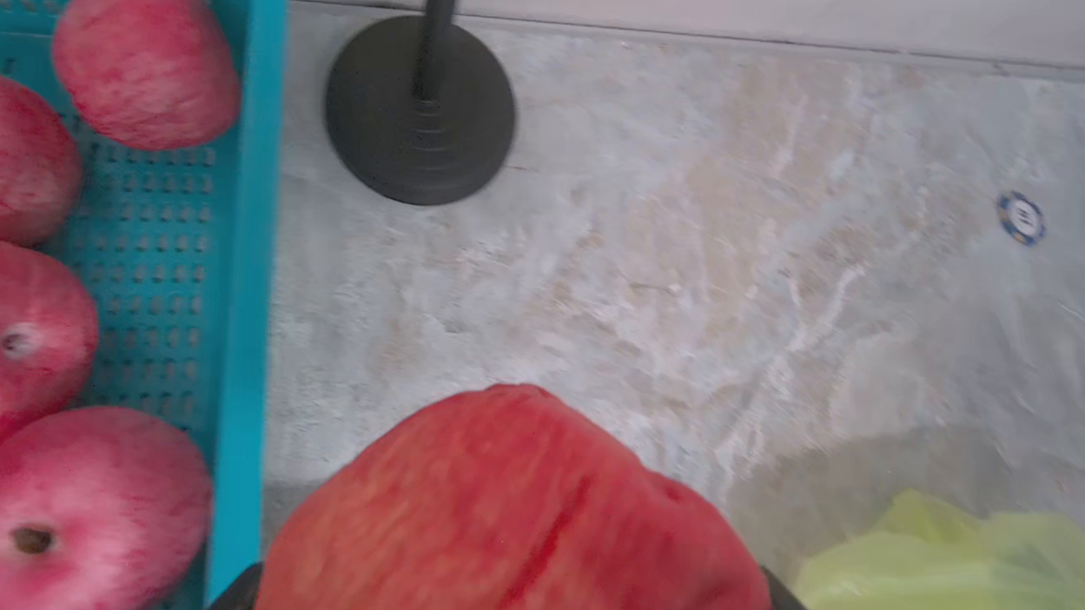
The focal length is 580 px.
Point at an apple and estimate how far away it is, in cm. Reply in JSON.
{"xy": [506, 566], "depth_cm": 6.5}
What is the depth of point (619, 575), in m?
0.066
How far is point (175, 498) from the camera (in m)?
0.205
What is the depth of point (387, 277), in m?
0.309
